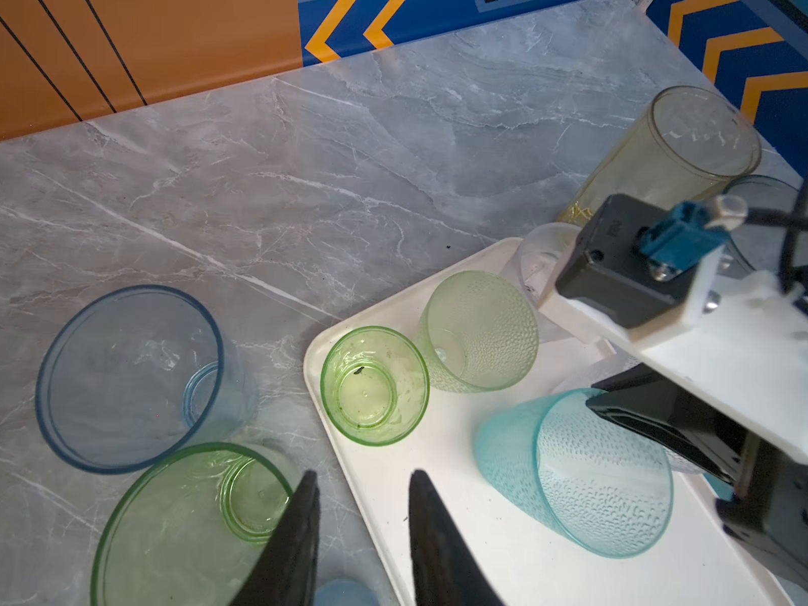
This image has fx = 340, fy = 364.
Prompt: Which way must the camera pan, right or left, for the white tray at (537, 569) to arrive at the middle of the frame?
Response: Right

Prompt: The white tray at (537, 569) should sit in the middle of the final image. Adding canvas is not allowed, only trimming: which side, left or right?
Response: Left

